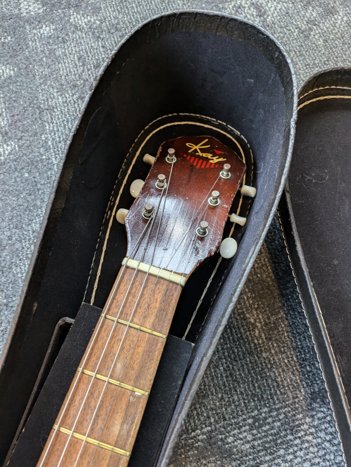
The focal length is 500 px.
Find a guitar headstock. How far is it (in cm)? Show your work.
Location: (184, 203)
Edges: (152, 265), (216, 139)
Span in the image = √((216 − 152)² + (265 − 139)²) = 141 px
Real span ≈ 10.4 cm
Depth = focal length × real span / span in the image = 500 × 10.4 / 141 = 36.9 cm
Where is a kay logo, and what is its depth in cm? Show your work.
Location: (204, 154)
Edges: (186, 143), (226, 160)
Span in the image = √((226 − 186)² + (160 − 143)²) = 43 px
Real span ≈ 3.4 cm
Depth = focal length × real span / span in the image = 500 × 3.4 / 43 = 39.5 cm
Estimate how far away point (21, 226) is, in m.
0.426
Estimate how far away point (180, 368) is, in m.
0.333
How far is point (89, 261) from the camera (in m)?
0.362
